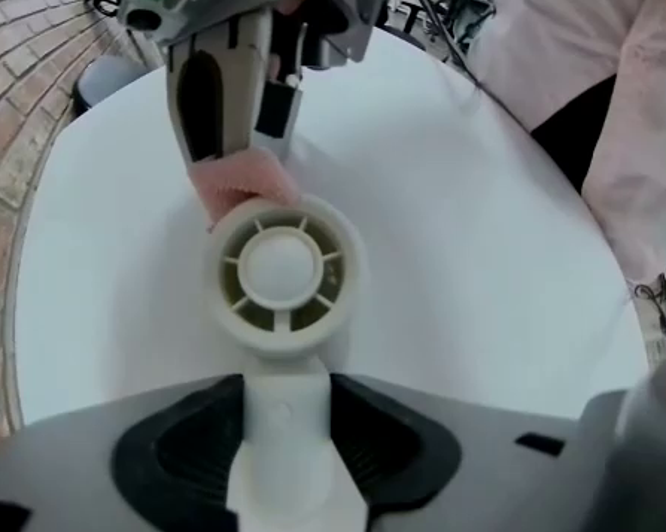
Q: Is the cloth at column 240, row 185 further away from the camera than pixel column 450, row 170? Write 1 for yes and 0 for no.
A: 0
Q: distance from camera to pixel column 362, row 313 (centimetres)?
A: It's roughly 12.4 centimetres from the lens.
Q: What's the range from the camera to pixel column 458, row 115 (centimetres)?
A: Looks like 19.4 centimetres.
